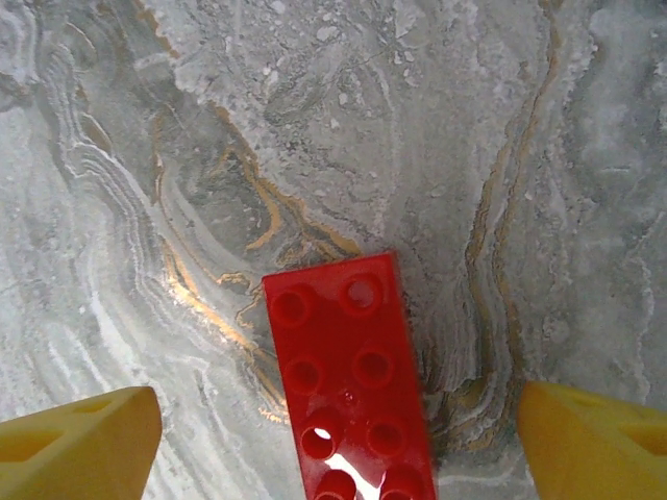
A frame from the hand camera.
the red lego at 349,375 camera depth - 94 mm.
